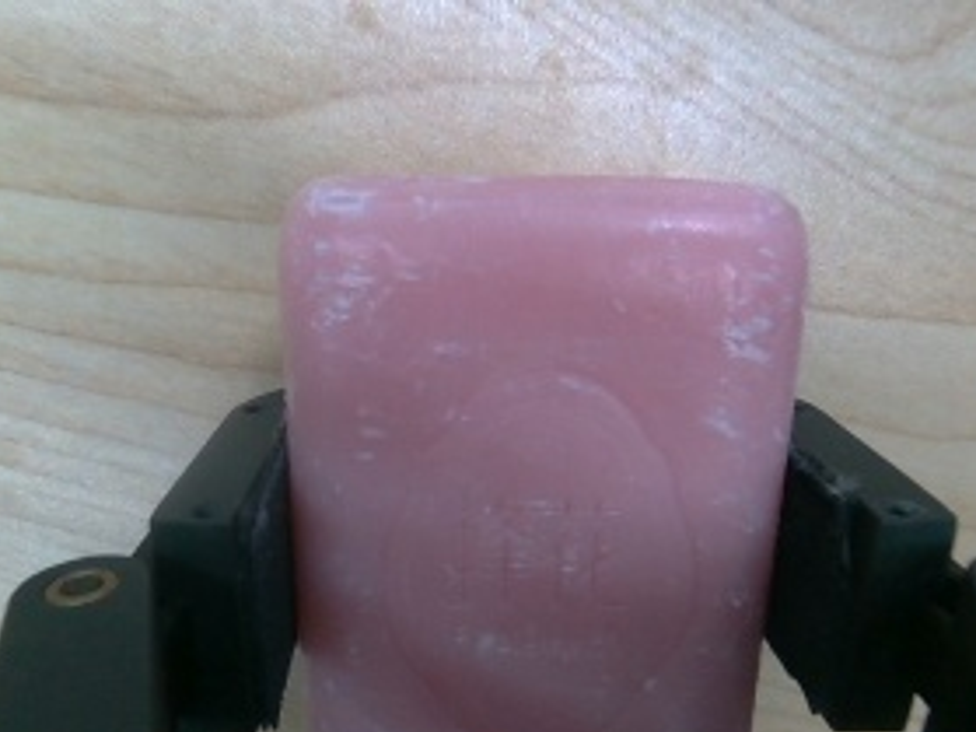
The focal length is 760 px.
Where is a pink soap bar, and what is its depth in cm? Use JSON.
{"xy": [543, 323], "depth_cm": 6.9}
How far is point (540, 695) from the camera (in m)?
0.078
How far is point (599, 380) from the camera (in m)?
0.071
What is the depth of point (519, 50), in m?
0.094
